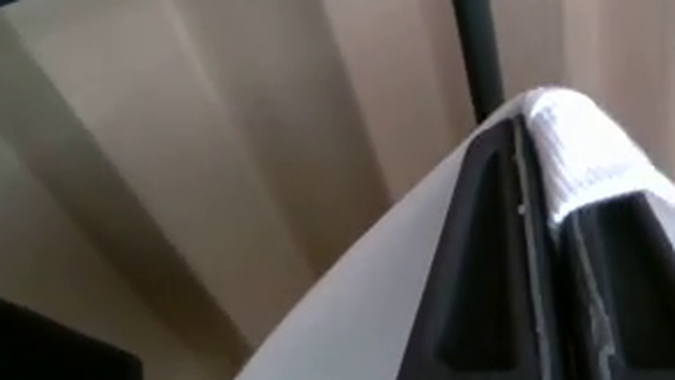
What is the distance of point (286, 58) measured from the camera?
2.229ft

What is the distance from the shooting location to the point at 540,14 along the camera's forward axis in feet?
2.30

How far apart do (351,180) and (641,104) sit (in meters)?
0.34

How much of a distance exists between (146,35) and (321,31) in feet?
0.47

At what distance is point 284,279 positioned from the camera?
856 mm

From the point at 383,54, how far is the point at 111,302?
0.38 m

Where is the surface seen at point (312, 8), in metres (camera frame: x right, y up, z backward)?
(-0.019, 0.157, -0.650)

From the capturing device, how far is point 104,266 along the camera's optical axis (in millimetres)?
785

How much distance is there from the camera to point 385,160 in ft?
2.56

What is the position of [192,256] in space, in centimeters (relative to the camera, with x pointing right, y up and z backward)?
(-14.3, -6.7, -80.6)

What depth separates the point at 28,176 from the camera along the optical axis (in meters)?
0.69

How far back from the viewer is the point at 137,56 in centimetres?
64.7

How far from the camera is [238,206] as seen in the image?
78.0 cm

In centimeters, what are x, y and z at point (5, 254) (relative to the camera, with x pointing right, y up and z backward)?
(-29.5, -5.8, -74.7)

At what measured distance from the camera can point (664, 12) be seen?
728 mm
